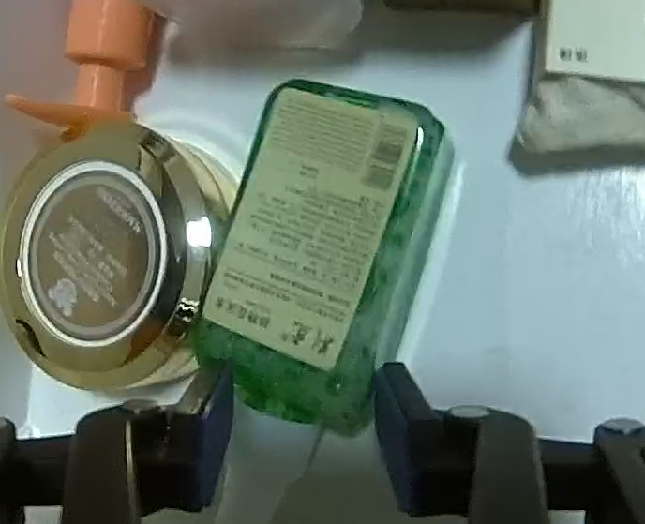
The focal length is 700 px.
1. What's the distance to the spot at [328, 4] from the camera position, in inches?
6.5 inches
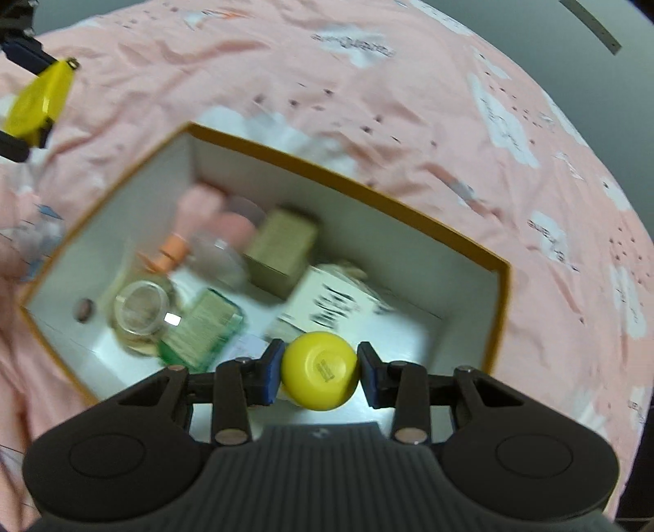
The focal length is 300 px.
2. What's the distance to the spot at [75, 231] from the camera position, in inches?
6.5 inches
